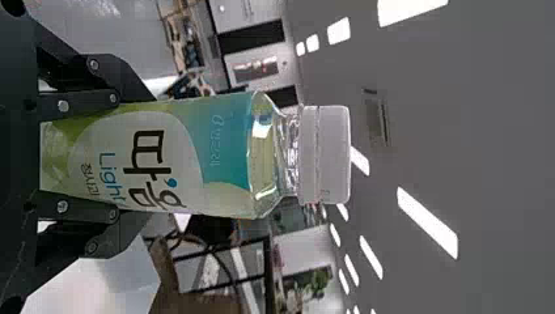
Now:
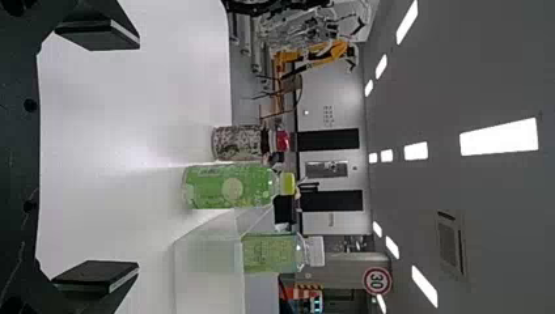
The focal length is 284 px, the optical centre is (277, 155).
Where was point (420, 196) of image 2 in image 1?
[348, 79]
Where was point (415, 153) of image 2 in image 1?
[338, 34]
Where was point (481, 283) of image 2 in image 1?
[402, 145]
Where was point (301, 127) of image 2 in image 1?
[220, 27]
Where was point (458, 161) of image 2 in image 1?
[378, 33]
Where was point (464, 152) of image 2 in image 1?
[381, 22]
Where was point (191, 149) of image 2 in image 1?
out of view
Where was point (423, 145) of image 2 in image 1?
[345, 23]
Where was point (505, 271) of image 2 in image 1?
[421, 130]
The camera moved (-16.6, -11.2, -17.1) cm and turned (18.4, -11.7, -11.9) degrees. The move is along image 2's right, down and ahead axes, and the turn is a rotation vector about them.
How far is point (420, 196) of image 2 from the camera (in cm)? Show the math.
Same point in image 1: (348, 79)
Lens distortion: small
With the camera's turn undone = (348, 79) rotated by (-18.4, 11.7, 11.9) degrees = (417, 193)
Parallax in x = 417 - 420 = -3 px, too small to triangulate
Depth by eye ≈ 481.0 cm
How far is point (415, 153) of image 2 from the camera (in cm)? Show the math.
Same point in image 1: (338, 34)
Lens distortion: small
With the camera's turn undone = (338, 34) rotated by (-18.4, 11.7, 11.9) degrees = (410, 147)
Parallax in y = 147 - 153 = -6 px, too small to triangulate
Depth by eye ≈ 490.9 cm
